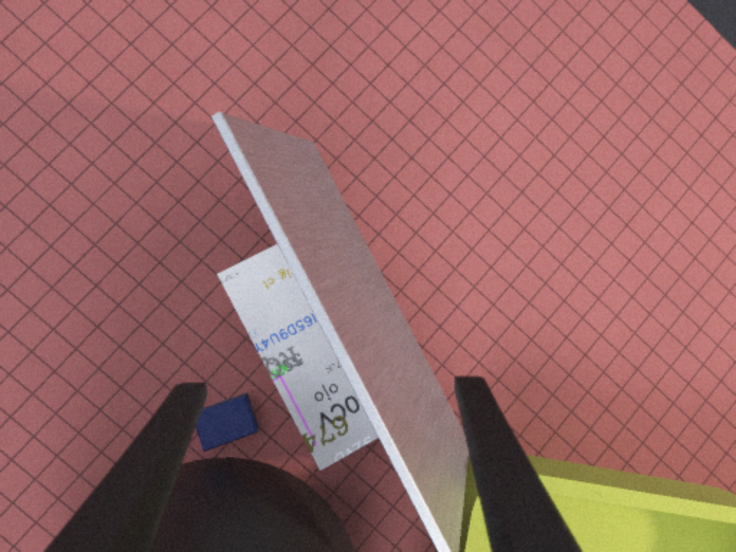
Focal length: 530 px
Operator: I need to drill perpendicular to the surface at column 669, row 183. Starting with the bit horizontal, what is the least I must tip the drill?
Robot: about 90°
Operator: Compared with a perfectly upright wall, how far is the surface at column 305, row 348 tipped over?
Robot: about 90°
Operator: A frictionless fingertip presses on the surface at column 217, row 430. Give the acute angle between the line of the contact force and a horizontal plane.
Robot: about 90°
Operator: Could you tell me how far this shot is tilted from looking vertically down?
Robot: about 8°
